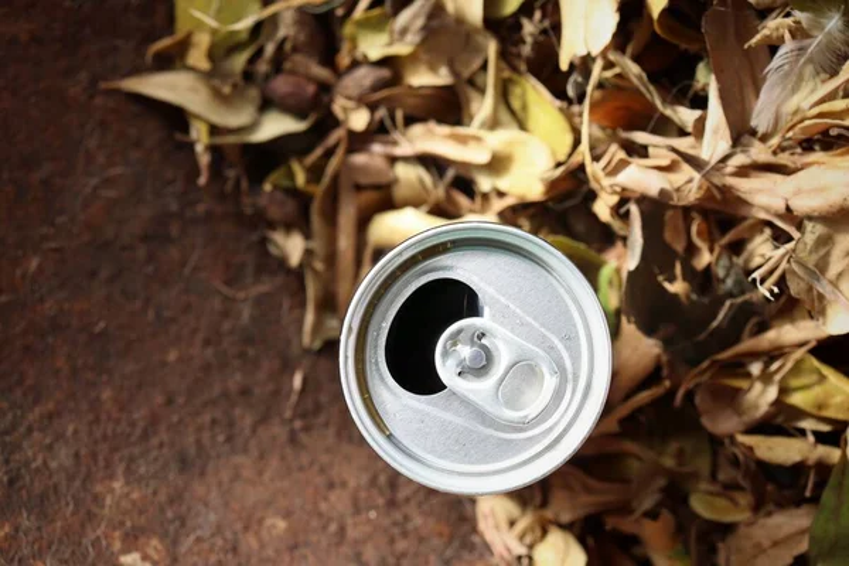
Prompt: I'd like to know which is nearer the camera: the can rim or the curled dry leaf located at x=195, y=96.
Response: can rim

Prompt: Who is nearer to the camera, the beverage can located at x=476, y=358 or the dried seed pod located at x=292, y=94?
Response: beverage can

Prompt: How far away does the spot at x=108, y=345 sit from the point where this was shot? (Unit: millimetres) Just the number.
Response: 357

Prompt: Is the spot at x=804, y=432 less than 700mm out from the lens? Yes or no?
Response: yes

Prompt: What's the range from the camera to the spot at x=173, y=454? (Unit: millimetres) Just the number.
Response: 358

